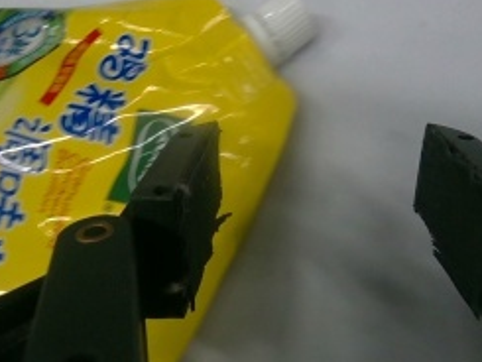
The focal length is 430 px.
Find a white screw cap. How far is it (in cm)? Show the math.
Position in the image: (278, 24)
Edge pixels: (258, 44), (306, 10)
Apparent span = √((306 - 258)² + (44 - 10)²) = 59 px
Physical span ≈ 2.3 cm
Distance from the camera = focal length × physical span / apparent span = 430 × 2.3 / 59 = 16.8 cm
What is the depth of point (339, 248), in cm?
13.3
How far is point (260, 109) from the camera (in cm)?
15.0
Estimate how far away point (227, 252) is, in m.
0.137
